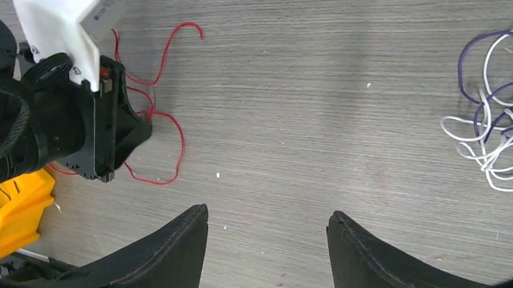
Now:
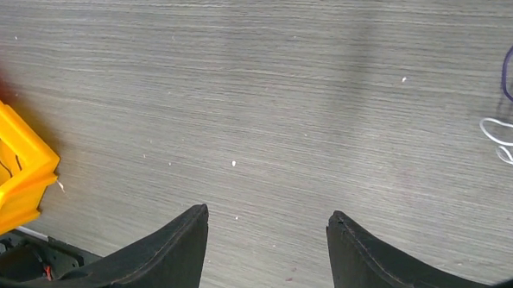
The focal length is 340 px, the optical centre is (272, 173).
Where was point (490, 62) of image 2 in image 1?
[446, 63]
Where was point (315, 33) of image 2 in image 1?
[283, 46]
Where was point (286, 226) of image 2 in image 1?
[272, 232]
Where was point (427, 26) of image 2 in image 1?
[384, 33]
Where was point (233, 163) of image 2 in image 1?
[217, 174]
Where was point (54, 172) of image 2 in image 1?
[51, 194]
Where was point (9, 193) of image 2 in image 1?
[7, 216]
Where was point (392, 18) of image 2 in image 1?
[352, 28]
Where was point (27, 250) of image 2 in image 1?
[29, 272]
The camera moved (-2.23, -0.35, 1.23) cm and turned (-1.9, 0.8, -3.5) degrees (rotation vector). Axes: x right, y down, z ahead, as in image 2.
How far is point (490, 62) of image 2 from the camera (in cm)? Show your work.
Same point in image 1: (446, 63)
Lens distortion: small
Without the rotation = (446, 63) rotated by (1.9, -0.8, 3.5) degrees = (449, 62)
Disparity in x = 449 − 490 = -41 px
Pixels from centre = 449 − 272 = 177 px
Depth = (focal length × move right − pixels from centre × move ahead) ÷ disparity = (340 × (-2.23) − 177 × 1.23) ÷ (-41) = (-758.2 − 217.71) ÷ (-41) = -975.91 ÷ (-41) = 23.8 cm
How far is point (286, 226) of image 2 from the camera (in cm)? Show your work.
Same point in image 1: (272, 232)
Lens distortion: small
Without the rotation = (272, 232) rotated by (1.9, -0.8, 3.5) degrees = (264, 220)
Disparity in x = 264 − 286 = -22 px
Pixels from centre = 264 − 272 = -8 px
Depth = (focal length × move right − pixels from centre × move ahead) ÷ disparity = (340 × (-2.23) − (-8) × 1.23) ÷ (-22) = (-758.2 − (-9.84)) ÷ (-22) = -748.36 ÷ (-22) = 34.0 cm
